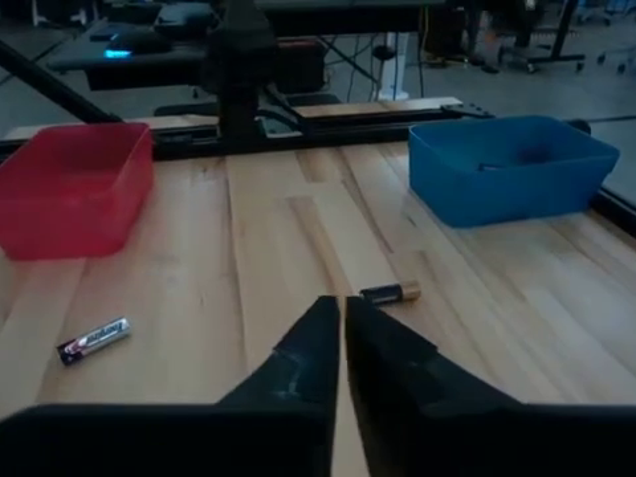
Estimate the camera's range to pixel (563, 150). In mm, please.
505 mm, roughly.
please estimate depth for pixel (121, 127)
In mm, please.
501 mm from the camera.
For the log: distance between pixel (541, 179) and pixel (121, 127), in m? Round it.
0.47 m or so.
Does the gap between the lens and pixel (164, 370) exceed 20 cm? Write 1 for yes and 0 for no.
1
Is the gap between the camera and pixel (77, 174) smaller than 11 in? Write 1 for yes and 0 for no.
0
